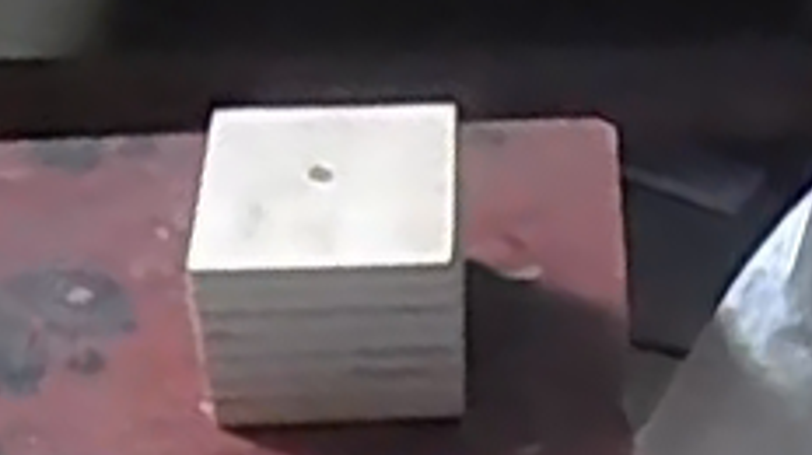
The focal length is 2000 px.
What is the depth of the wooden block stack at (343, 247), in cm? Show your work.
Edge pixels: (322, 106), (322, 427)
Real size: about 11.5 cm
Apparent size = 427 - 106 = 321 px
Depth = focal length * real size / apparent size = 2000 * 11.5 / 321 = 71.7 cm
